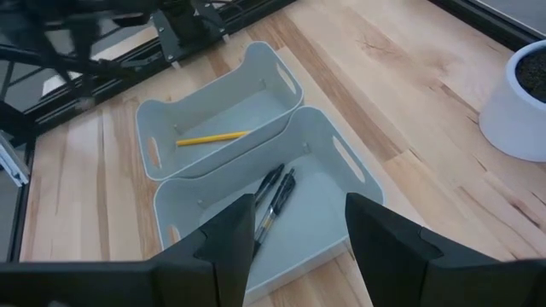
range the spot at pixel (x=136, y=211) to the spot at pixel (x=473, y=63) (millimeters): 494
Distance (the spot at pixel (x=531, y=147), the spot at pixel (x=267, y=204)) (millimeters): 275
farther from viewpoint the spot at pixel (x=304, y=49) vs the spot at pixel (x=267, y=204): spot at pixel (x=304, y=49)
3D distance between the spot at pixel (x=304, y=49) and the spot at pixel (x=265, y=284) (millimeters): 374
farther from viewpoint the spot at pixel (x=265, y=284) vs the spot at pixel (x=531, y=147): spot at pixel (x=531, y=147)
